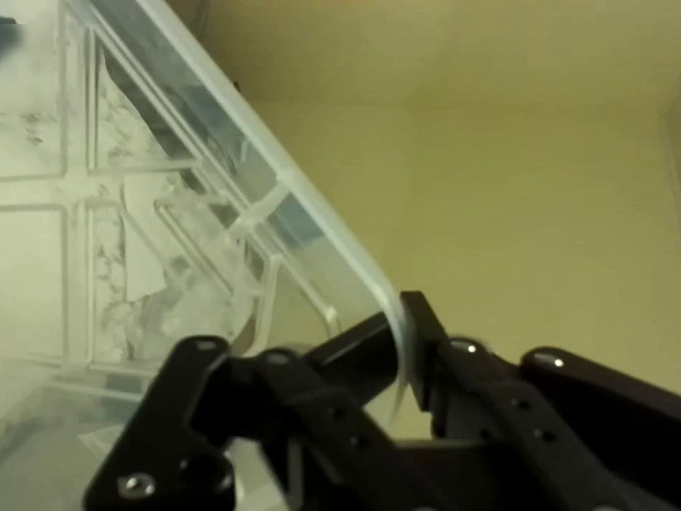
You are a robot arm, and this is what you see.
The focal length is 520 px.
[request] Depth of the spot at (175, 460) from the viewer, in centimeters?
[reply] about 8.6 centimeters
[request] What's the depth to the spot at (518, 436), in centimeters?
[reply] about 9.1 centimeters
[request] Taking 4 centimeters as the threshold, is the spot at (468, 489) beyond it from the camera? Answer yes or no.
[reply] yes
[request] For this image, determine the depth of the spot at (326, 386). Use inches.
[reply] about 4.4 inches
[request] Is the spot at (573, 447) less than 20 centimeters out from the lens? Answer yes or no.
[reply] yes
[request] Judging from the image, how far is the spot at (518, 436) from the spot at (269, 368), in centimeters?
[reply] about 5.3 centimeters
